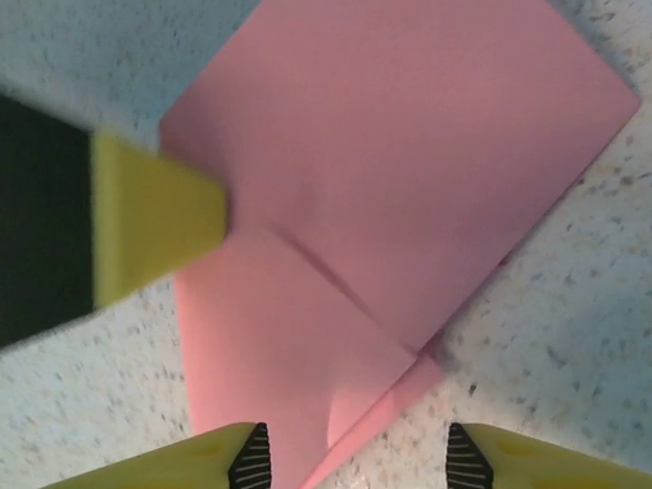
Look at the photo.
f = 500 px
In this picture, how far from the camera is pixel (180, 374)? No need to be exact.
It's roughly 0.20 metres from the lens.

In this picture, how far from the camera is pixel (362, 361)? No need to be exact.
It's roughly 0.15 metres from the lens.

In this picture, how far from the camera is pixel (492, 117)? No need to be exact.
It's roughly 0.14 metres from the lens.

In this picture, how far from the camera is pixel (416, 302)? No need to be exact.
It's roughly 0.15 metres from the lens.

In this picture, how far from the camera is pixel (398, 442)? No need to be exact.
It's roughly 0.16 metres from the lens.

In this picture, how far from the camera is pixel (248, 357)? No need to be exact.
It's roughly 0.16 metres from the lens.

